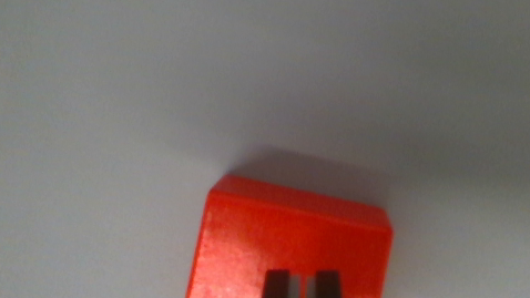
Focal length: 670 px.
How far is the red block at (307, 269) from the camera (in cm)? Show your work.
Physical size ≈ 4.4 cm
Edges: (197, 246), (382, 285)
Size in pixels = √((382 - 197)² + (285 - 246)²) = 189 px
Distance = focal length × physical size / size in pixels = 670 × 4.4 / 189 = 15.6 cm
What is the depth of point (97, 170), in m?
0.179
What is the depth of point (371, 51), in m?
0.175
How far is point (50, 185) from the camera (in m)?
0.180
